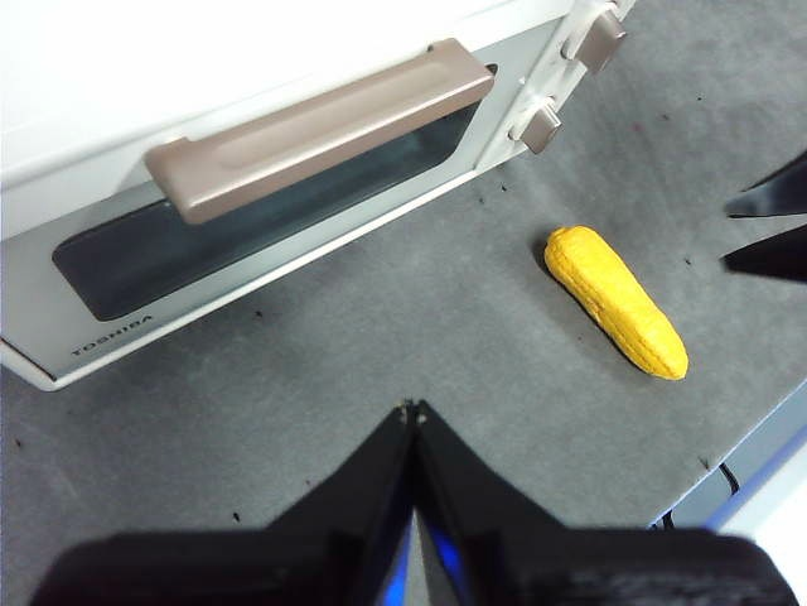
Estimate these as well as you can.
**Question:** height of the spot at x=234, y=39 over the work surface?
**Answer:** roughly 20.2cm

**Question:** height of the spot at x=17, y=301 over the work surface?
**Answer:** roughly 12.6cm

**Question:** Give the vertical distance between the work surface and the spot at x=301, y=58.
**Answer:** roughly 20.3cm

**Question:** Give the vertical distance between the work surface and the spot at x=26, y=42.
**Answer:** roughly 20.1cm

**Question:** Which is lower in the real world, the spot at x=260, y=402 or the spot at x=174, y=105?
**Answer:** the spot at x=260, y=402

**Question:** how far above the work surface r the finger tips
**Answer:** roughly 23.8cm

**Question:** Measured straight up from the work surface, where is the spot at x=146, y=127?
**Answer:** roughly 19.9cm

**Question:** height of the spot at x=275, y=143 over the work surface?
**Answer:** roughly 19.1cm

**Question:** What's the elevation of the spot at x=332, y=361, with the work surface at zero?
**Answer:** roughly 0.0cm

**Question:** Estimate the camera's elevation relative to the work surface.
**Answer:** roughly 36.0cm

